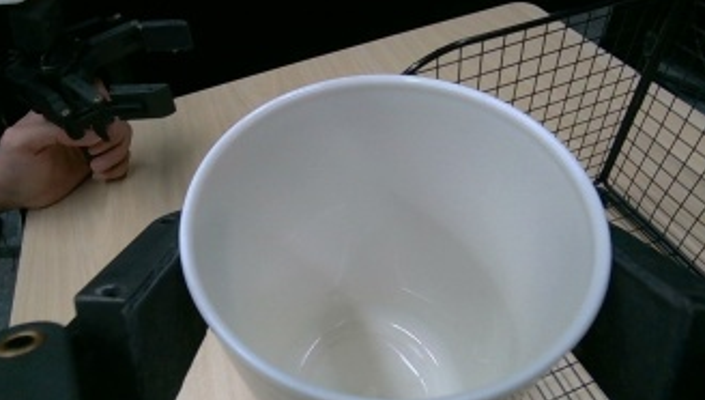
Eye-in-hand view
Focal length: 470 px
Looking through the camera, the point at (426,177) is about 10.3 centimetres away.
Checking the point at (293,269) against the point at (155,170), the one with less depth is the point at (293,269).
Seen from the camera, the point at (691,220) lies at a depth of 34.8 centimetres.
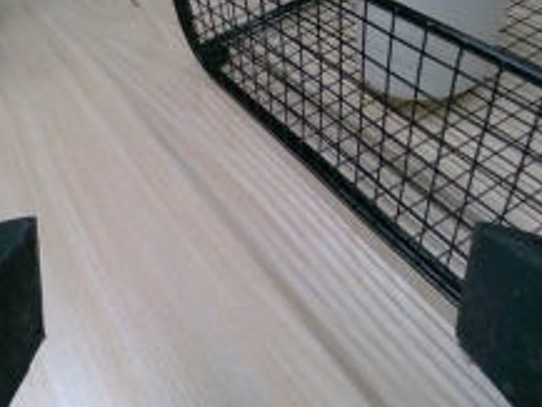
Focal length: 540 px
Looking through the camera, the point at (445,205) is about 24.8 centimetres away.
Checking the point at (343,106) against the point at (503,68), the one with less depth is the point at (503,68).
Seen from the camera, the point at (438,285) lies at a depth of 22.3 centimetres.
